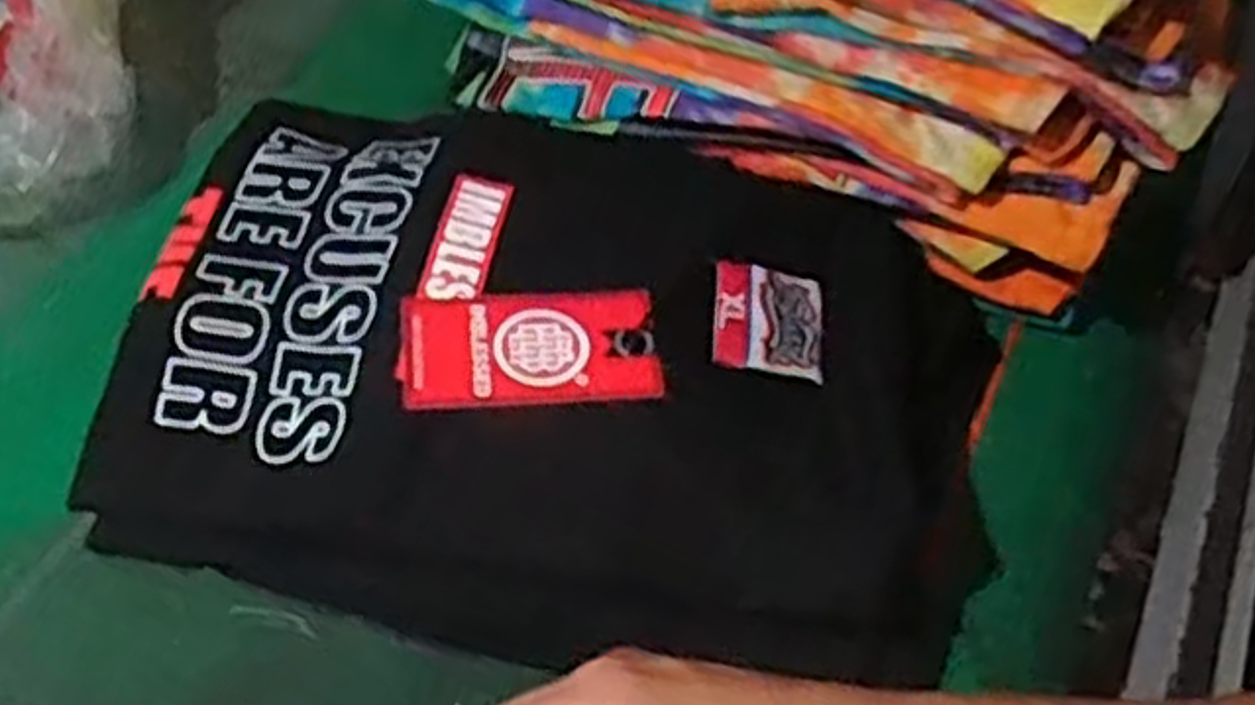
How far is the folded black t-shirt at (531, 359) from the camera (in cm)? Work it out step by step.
Edges: (120, 347), (994, 561)
True size: about 34.0 cm
Size in pixels = sqrt((994 - 120)^2 + (561 - 347)^2) = 900 px
Focal length: about 1330 px
Depth = focal length * true size / size in pixels = 1330 * 34.0 / 900 = 50.2 cm
